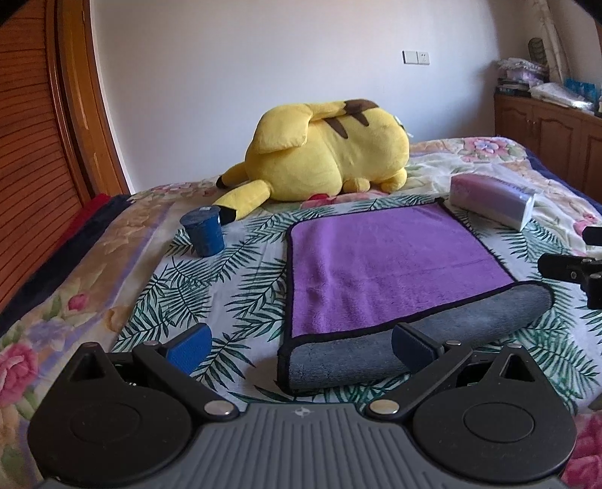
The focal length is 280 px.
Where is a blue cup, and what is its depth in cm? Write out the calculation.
Pixel: (203, 233)
Edges: (189, 239), (221, 223)
Span in pixels = √((221 - 189)² + (239 - 223)²) = 36 px
Physical span ≈ 5.6 cm
Depth = focal length · physical span / span in pixels = 280 · 5.6 / 36 = 43.6 cm
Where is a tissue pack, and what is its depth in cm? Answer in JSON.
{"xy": [493, 199], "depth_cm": 38.9}
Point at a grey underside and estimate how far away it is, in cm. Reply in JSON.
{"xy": [370, 357], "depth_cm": 22.1}
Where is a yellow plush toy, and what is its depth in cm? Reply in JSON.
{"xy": [324, 158], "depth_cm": 57.3}
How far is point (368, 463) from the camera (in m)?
0.04
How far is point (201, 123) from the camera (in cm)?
143.4
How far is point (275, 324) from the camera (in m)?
0.28
